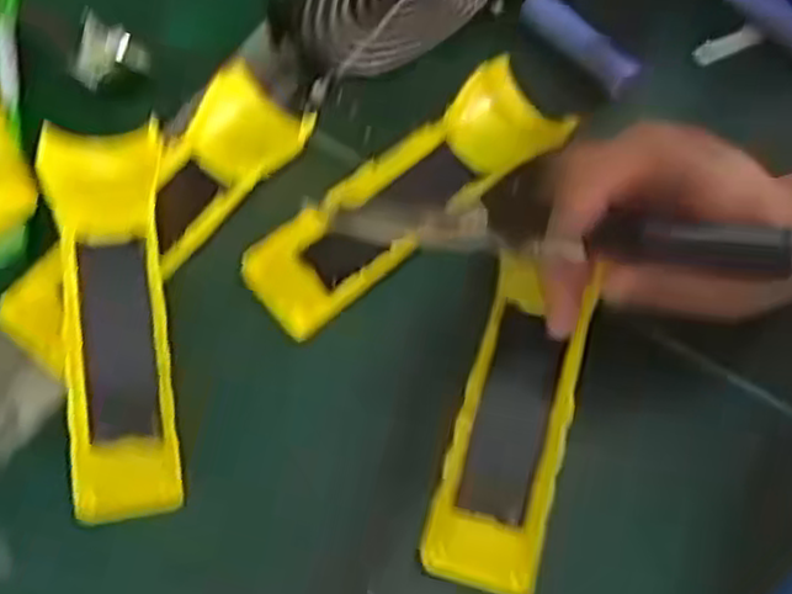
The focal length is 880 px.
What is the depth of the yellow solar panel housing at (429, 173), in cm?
39.9
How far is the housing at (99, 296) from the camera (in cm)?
37.7
